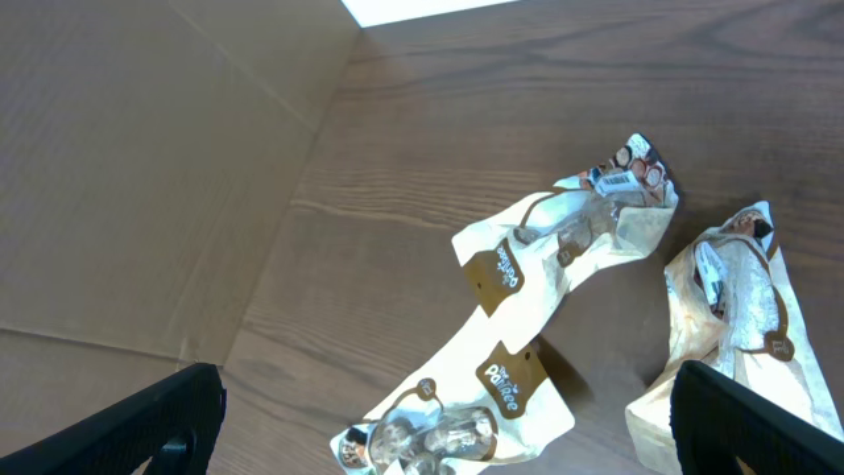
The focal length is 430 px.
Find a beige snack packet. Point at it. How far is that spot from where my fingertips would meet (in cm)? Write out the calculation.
Where the fingertips would meet: pixel (420, 389), depth ≈ 9.5 cm
Beige snack packet: pixel (587, 226), depth ≈ 40.4 cm
Forward = object depth - fingertip depth = 40.4 - 9.5 = 30.9 cm
Right of the fingertips ≈ 15.4 cm
Down from the fingertips ≈ -4.5 cm
Distance = √(forward² + right² + down²) = √(30.9² + 15.4² + (-4.5)²) = 34.8 cm
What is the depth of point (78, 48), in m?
0.437
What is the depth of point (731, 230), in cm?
34.6
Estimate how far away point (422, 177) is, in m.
0.563
